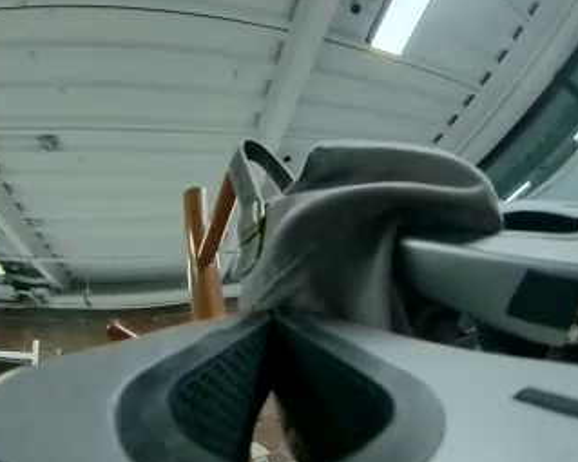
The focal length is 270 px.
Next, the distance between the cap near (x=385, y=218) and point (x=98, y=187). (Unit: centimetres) 198.4 cm
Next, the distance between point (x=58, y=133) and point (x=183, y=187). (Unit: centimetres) 88.7 cm
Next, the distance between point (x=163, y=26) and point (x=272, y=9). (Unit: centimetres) 49.0 cm
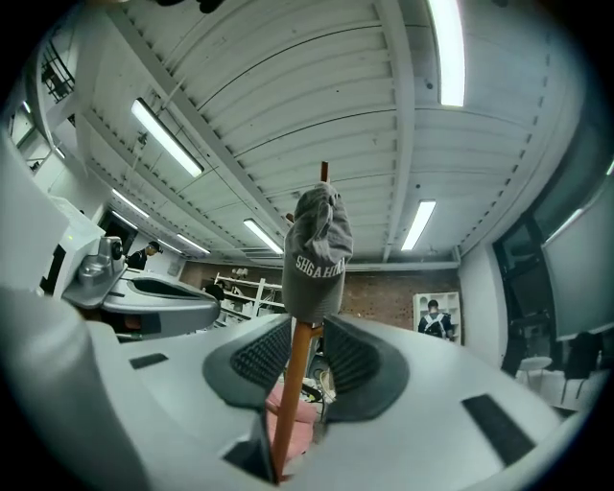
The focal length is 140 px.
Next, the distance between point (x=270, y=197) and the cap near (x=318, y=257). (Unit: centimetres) 202.8 cm
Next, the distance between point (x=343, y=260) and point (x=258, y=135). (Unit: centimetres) 159.0 cm
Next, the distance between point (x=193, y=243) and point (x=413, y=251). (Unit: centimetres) 546.1 cm
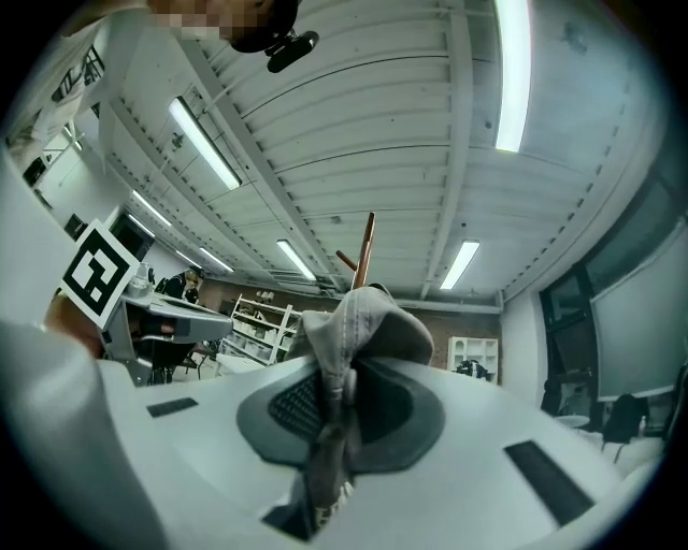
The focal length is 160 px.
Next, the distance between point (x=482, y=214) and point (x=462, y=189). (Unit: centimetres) 39.5 cm
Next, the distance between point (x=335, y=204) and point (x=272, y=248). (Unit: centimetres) 185.0 cm
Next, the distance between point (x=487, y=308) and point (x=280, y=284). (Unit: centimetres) 465.5 cm
